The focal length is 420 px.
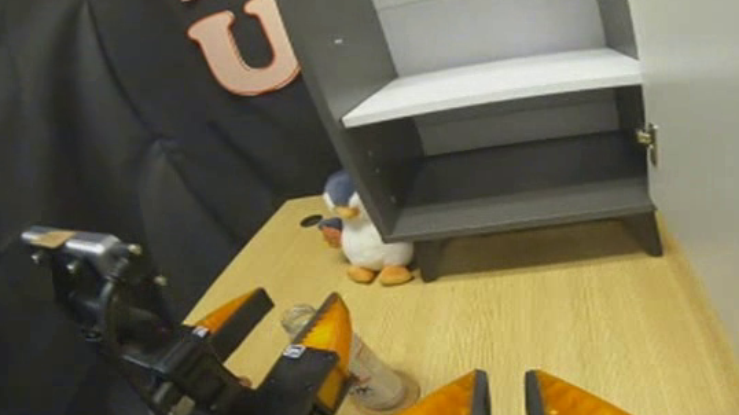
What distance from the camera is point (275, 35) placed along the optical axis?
936 millimetres

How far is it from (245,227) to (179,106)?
1.630 ft

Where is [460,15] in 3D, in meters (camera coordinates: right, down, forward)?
(0.150, -0.433, 0.728)

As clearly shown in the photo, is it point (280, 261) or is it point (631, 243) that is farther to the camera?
point (280, 261)

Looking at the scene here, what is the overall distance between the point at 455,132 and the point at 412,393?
0.616 m

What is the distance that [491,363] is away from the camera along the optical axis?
490 mm

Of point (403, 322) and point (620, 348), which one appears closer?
point (620, 348)

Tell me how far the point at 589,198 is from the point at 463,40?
444mm

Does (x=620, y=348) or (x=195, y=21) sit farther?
(x=195, y=21)

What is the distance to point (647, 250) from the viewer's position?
0.541 m

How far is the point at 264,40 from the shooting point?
3.103 feet

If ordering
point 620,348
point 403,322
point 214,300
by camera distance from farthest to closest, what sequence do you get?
point 214,300, point 403,322, point 620,348

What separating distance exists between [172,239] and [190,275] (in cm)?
19.1

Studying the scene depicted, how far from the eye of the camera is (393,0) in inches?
28.90

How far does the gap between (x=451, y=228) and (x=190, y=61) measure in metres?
0.886

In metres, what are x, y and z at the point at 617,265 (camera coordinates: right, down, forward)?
(0.371, 0.100, 0.546)

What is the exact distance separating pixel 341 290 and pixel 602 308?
451mm

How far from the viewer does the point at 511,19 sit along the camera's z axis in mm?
707

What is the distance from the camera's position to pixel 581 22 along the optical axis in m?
0.669

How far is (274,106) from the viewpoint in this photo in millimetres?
1064

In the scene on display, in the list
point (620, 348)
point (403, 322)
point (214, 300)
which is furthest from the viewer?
point (214, 300)

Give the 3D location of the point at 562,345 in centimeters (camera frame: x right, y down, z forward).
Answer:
(24.0, 20.3, 46.7)

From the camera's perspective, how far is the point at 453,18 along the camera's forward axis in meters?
0.734
